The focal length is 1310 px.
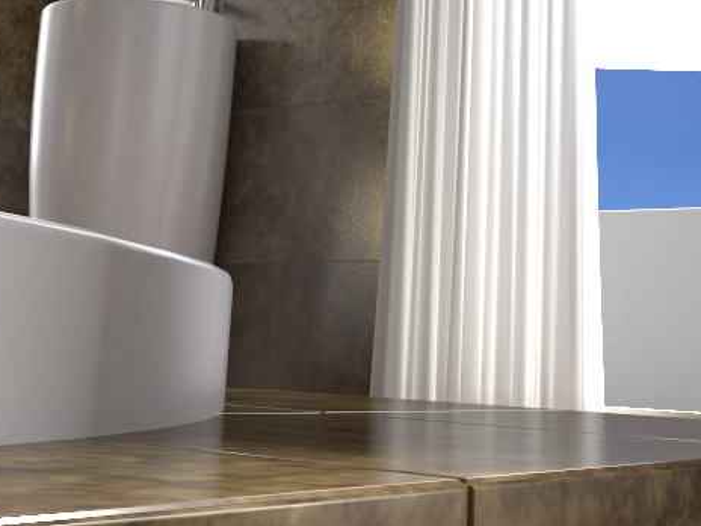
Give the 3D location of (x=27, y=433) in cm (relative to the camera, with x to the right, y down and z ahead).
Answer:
(-13, 6, 54)

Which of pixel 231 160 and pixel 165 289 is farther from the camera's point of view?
pixel 231 160

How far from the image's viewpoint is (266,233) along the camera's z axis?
120 inches

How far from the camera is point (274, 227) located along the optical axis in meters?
3.04

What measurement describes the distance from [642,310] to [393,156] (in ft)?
8.95

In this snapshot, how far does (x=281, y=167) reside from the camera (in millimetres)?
3043

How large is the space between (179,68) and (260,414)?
211 cm

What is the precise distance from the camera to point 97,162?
2831 mm

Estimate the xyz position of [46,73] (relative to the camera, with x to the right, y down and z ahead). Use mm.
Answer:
(-681, -420, 2913)

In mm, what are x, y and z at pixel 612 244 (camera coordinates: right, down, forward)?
(1061, -79, 5360)

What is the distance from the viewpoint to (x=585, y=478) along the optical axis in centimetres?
53

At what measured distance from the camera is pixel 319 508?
0.40 meters

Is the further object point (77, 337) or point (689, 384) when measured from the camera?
point (689, 384)

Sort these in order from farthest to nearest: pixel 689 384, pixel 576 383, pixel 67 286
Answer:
pixel 689 384
pixel 576 383
pixel 67 286

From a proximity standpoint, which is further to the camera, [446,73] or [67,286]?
[446,73]

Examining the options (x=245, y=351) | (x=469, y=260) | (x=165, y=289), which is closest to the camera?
(x=165, y=289)

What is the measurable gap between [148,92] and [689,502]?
2.36m

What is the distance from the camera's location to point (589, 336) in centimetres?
252

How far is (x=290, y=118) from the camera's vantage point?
3040mm

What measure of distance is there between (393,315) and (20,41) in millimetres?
1481

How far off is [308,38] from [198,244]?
0.53 m

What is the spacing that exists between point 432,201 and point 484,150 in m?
0.15

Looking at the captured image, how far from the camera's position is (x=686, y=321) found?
514 cm
